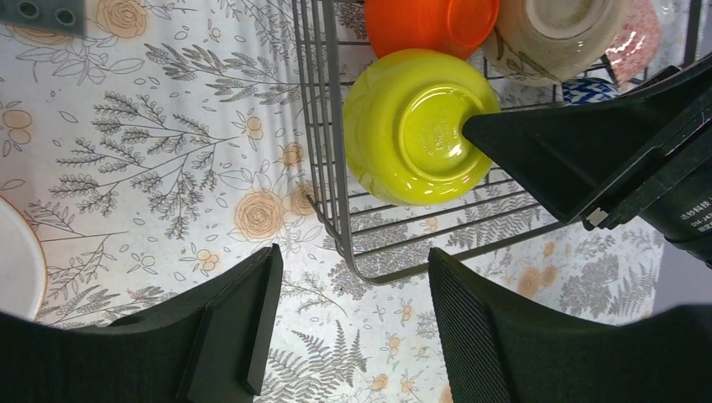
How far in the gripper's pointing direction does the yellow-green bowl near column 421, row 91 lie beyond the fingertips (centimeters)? Approximately 10.1 centimeters.
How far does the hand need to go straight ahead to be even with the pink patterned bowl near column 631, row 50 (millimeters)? Approximately 229 millimeters.
